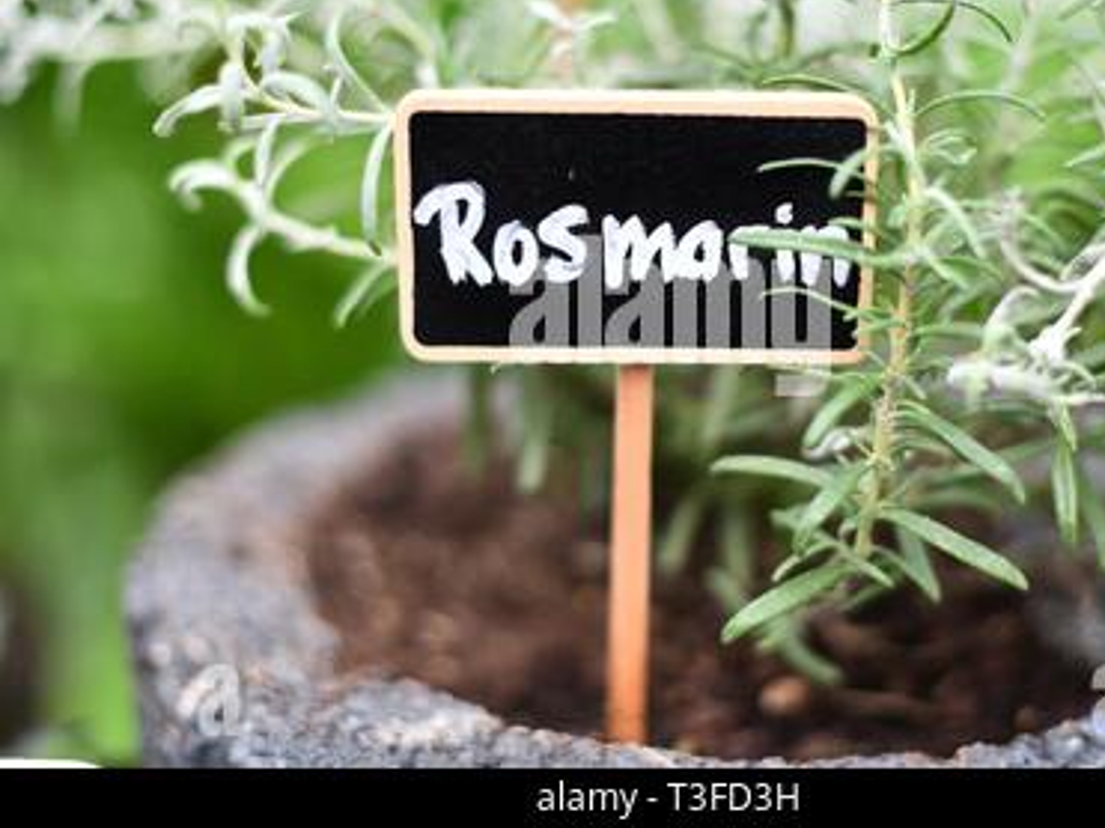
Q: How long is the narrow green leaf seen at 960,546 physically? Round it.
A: 3 cm
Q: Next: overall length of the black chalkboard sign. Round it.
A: 9 cm
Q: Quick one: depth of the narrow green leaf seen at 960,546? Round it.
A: 47 cm
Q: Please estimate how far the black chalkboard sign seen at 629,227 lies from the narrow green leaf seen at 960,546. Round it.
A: 8 cm
